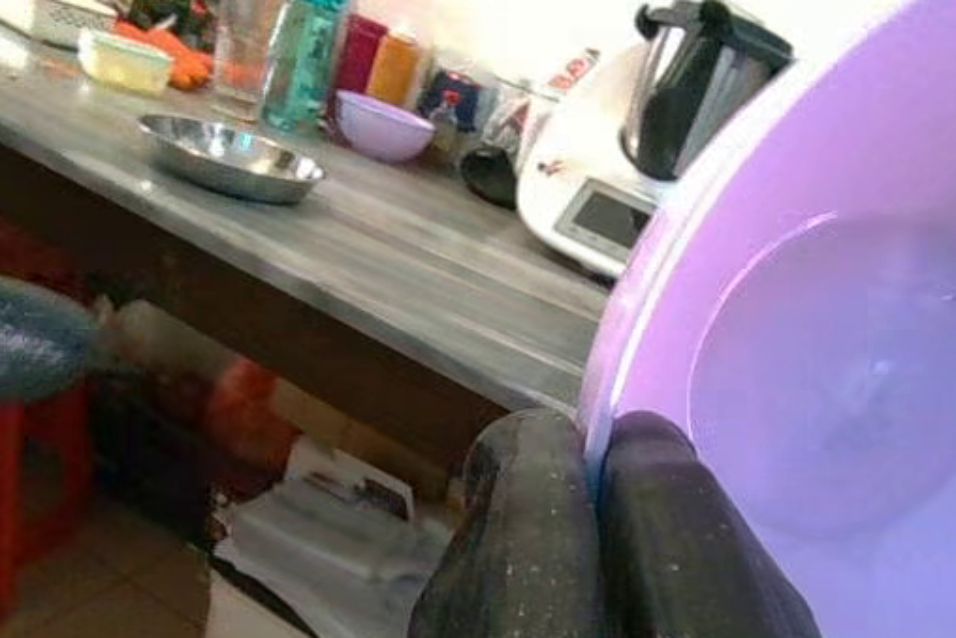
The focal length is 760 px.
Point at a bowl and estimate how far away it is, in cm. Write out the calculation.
Pixel: (386, 132)
Endpoints: (337, 114), (423, 147)
Size in the image = √((423 − 337)² + (147 − 114)²) = 92 px
True size ≈ 11.1 cm
Depth = focal length × true size / size in the image = 760 × 11.1 / 92 = 91.7 cm
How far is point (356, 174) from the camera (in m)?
0.826
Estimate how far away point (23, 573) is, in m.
0.994
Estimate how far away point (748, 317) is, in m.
0.128
